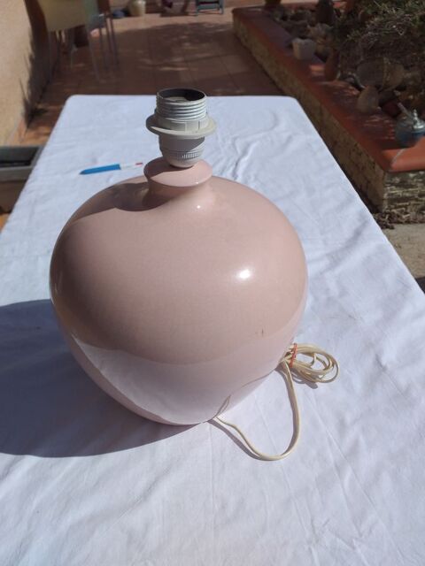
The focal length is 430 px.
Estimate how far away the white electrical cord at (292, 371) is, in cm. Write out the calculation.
Endpoints: (242, 445), (335, 358)
Actual size: about 14.8 cm
Size in pixels = sqrt((335 - 242)^2 + (445 - 358)^2) = 127 px
Depth = focal length * actual size / size in pixels = 430 * 14.8 / 127 = 50.1 cm
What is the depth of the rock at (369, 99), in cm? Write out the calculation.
Endpoints: (368, 86), (368, 113)
Actual size: about 17.0 cm
Size in pixels = 113 - 86 = 27 px
Depth = focal length * actual size / size in pixels = 430 * 17.0 / 27 = 270.7 cm
